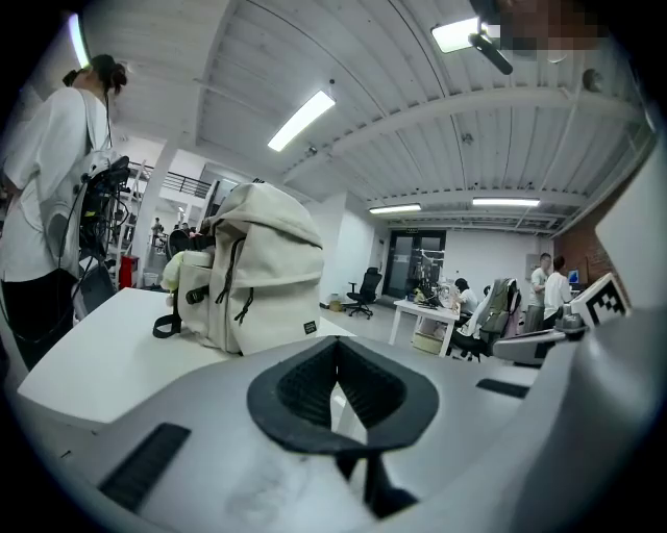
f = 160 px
Depth check: which is nearer the camera, the bag at x=261, y=272 or the spot at x=348, y=308? Reply in plain English.

That would be the bag at x=261, y=272.

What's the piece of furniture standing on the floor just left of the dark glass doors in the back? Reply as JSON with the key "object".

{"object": "office chair"}

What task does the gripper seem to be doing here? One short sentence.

It seems to be getting into position to handle the backpack on the white table.

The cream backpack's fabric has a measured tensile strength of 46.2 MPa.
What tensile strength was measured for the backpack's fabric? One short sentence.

The backpack's fabric measured 46.2 MPa in tensile strength.

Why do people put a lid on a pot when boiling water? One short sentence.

A lid traps heat so the water boils faster.

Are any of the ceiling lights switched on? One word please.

Yes

From the camera, how far is the spot at x=339, y=179 in meters? No need to be exact. Reply in plain English.

Close to 3.2 m.

